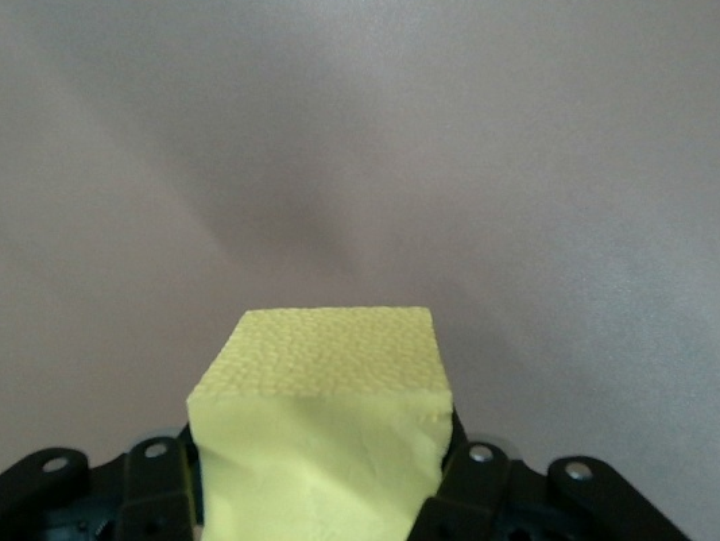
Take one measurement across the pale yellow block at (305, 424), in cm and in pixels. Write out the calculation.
Actual size ≈ 5.9 cm
Opposite edges: (190, 424), (451, 424)
Size in the image = 451 - 190 = 261 px
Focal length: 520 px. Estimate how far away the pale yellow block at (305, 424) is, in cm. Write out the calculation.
Distance = focal length × actual size / size in the image = 520 × 5.9 / 261 = 11.8 cm
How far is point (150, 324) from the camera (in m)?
0.311
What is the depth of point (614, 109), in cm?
24.8
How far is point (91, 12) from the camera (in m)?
0.274
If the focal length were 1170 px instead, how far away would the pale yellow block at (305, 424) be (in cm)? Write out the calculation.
Distance = focal length × actual size / size in the image = 1170 × 5.9 / 261 = 26.4 cm
